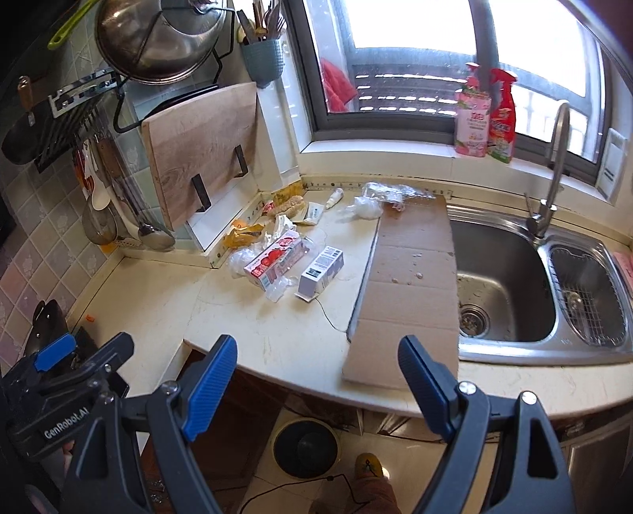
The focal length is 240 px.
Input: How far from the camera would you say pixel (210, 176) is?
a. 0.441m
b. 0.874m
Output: a.
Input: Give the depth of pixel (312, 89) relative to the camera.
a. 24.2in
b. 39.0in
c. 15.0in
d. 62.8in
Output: a.
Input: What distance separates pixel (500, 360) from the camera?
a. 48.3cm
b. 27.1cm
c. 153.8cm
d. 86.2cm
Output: b.
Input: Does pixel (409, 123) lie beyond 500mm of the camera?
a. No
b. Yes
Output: b.
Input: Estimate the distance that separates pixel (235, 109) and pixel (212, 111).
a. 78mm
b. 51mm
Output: a.
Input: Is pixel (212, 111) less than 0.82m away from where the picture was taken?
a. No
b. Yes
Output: b.
